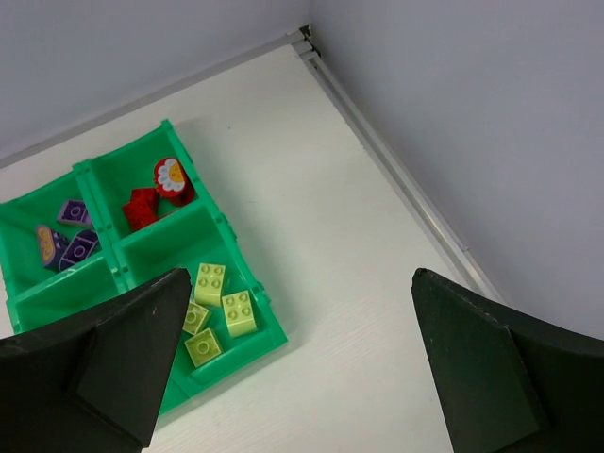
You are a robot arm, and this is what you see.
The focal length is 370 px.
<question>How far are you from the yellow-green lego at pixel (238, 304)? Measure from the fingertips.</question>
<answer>294mm</answer>
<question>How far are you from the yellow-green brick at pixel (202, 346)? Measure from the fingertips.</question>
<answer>308mm</answer>
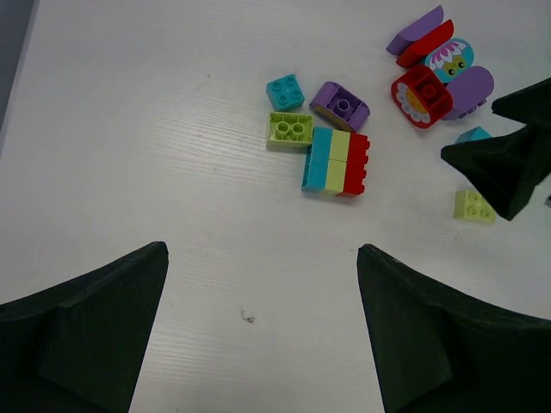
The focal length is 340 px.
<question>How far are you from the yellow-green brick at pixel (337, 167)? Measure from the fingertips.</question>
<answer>217mm</answer>
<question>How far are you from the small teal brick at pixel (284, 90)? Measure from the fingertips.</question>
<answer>255mm</answer>
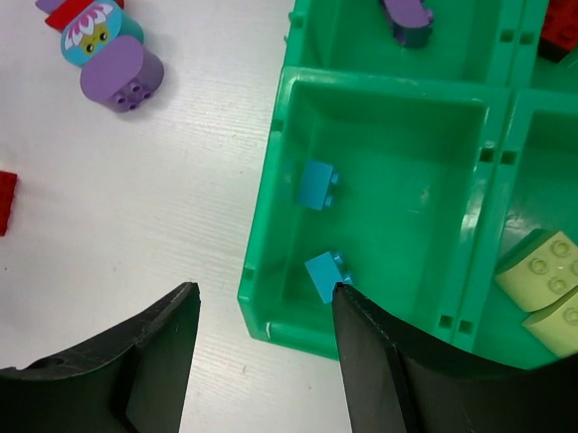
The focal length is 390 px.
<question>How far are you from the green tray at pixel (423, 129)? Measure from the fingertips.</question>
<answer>171mm</answer>
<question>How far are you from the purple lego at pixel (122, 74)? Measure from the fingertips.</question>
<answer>246mm</answer>
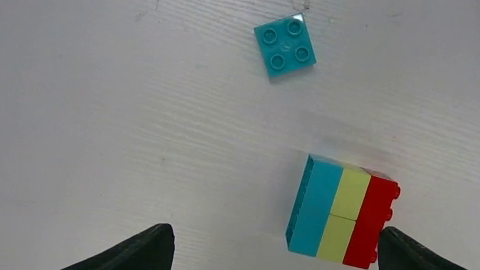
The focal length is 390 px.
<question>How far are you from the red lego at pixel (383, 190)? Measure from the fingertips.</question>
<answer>127mm</answer>
